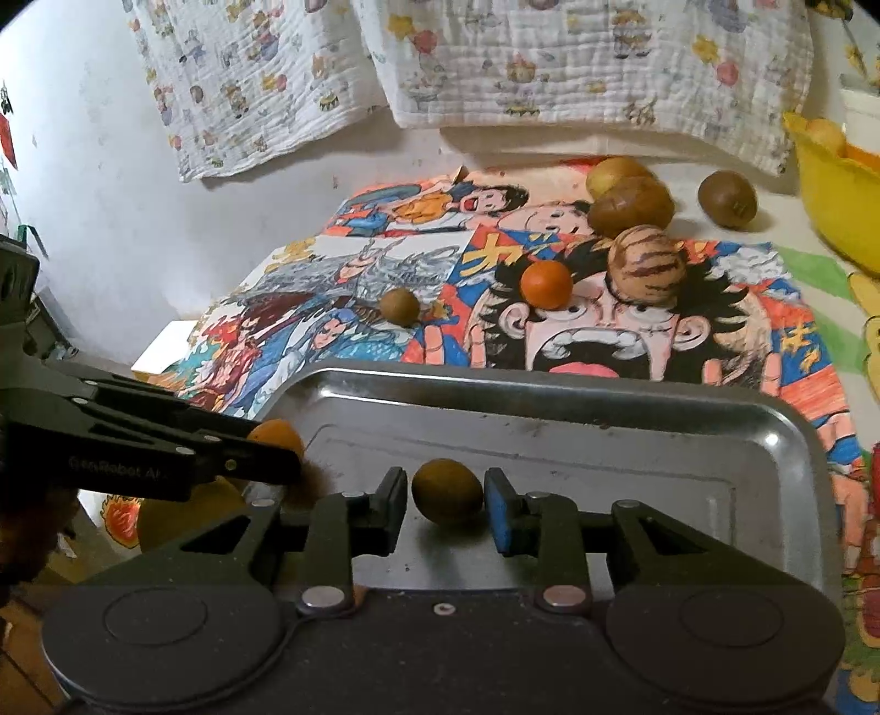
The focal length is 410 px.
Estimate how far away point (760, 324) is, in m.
0.196
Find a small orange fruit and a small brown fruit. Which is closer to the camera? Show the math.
Small orange fruit: pixel (545, 285), depth ≈ 24.9 cm
Small brown fruit: pixel (399, 306), depth ≈ 27.5 cm
Compare the depths: 24.9 < 27.5
Closer to the camera: small orange fruit
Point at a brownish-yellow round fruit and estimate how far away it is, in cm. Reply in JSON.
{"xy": [447, 490], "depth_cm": 14.5}
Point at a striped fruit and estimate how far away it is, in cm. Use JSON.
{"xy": [648, 264], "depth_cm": 21.3}
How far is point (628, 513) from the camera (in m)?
0.084
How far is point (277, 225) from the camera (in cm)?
66.2
